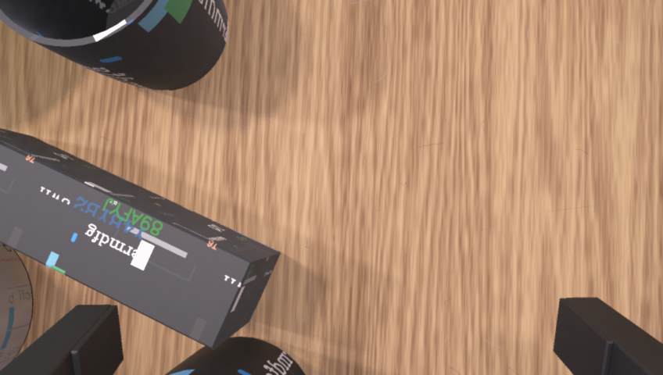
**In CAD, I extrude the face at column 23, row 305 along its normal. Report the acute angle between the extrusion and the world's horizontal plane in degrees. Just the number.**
0

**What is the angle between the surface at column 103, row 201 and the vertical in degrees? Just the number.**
90

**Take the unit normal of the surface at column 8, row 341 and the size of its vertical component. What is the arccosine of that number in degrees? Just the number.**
90

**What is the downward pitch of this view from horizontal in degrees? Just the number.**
83

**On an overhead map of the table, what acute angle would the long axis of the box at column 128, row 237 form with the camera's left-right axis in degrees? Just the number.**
24

